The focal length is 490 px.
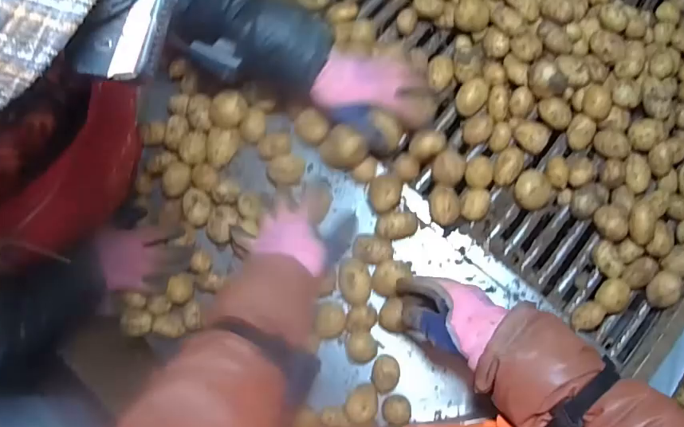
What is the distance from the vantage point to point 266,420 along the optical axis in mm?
422

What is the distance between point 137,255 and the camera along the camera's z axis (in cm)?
63.9

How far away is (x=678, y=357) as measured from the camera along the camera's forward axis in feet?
1.829

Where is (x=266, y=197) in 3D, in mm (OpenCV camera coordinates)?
(-106, -22, 686)

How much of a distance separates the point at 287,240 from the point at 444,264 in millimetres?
214

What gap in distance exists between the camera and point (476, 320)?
0.475 meters

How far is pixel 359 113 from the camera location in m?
0.604

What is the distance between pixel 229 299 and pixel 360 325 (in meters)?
0.202

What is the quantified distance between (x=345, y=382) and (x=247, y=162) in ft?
1.135

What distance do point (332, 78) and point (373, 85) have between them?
0.176 ft

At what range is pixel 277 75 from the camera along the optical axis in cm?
57.9

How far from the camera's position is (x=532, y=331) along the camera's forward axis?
1.407 ft

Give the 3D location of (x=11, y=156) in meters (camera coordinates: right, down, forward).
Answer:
(-0.260, -0.036, 0.322)

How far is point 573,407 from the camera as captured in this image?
0.381 m

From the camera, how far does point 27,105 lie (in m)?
0.315

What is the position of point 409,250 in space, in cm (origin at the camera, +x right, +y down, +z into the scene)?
(9.1, 5.1, 65.9)
